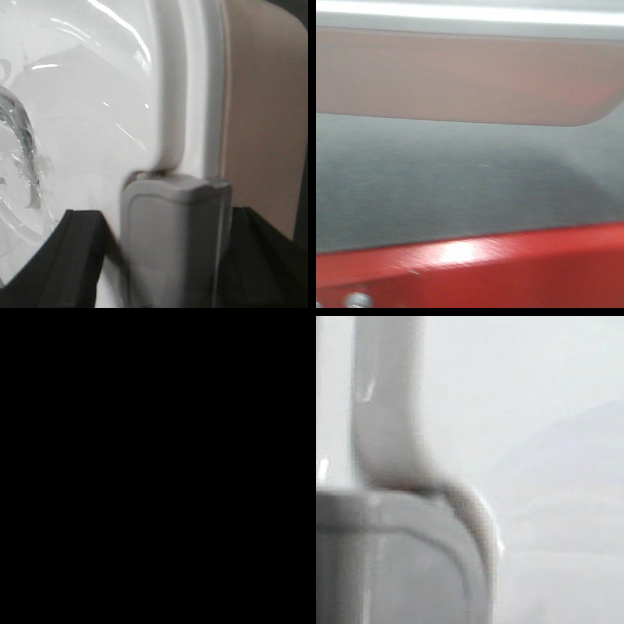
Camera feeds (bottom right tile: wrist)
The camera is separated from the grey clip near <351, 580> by 3.3 inches.
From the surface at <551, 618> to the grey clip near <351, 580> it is 1.9 inches.
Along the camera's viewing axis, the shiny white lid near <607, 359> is 5.0 inches out.
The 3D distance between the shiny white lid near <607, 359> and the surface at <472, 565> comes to 1.8 inches.
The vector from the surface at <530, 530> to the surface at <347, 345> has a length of 1.6 inches.
